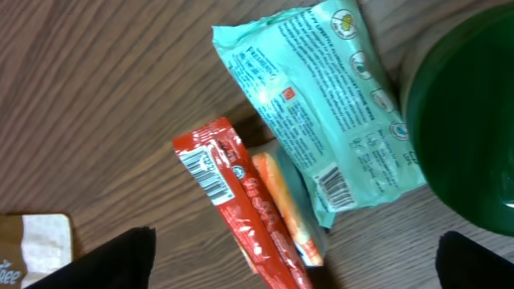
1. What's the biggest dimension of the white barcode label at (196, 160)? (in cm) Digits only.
3.2
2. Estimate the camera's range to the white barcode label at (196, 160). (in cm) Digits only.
16.8
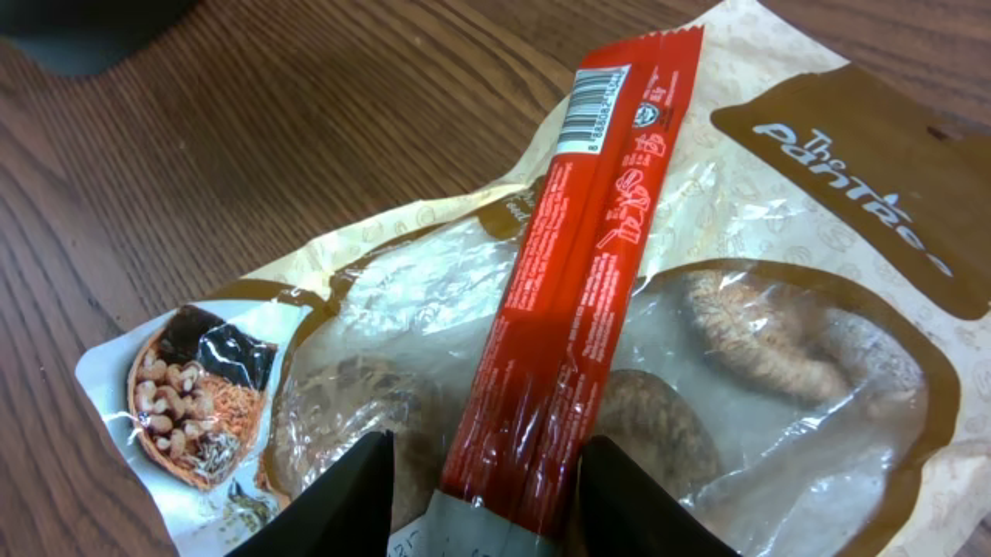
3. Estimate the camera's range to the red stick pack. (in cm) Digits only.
9.9
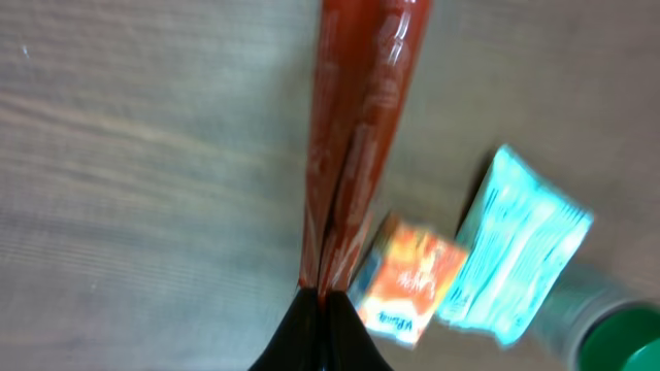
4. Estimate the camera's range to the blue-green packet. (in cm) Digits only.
21.1
